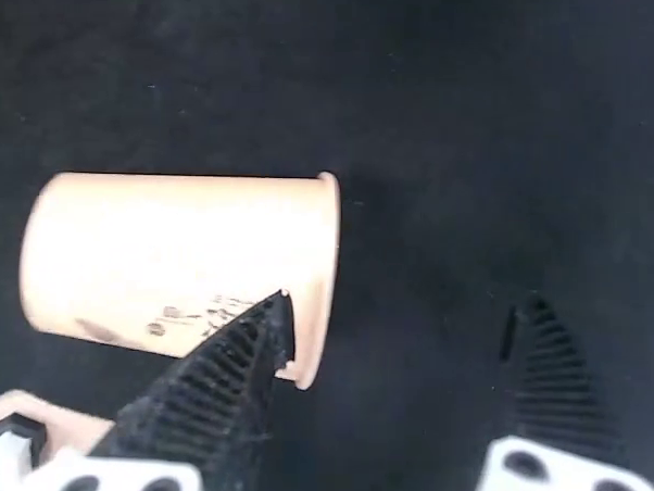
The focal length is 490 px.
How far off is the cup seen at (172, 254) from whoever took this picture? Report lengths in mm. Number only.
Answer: 147
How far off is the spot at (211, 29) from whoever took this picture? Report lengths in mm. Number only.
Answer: 186
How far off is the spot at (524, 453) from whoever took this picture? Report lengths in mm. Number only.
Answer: 77
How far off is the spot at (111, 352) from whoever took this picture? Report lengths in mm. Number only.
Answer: 203
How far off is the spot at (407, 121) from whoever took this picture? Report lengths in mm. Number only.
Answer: 211
